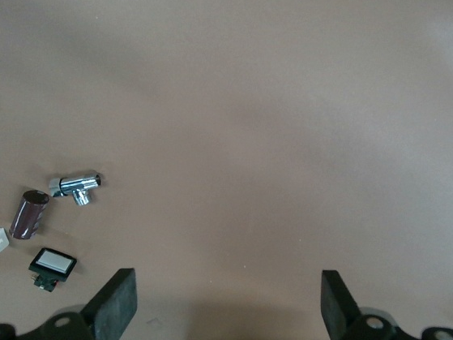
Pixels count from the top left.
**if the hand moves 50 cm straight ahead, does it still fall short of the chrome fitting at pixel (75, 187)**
No

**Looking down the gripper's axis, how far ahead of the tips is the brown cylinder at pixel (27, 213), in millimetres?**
231 mm

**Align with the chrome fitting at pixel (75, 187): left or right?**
Left

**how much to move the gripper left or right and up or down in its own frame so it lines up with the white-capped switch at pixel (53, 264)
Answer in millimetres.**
259 mm to the left, 94 mm down

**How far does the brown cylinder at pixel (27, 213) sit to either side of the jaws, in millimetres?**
271 mm to the left

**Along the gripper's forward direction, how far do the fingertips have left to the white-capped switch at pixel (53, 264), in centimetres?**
25.8 cm

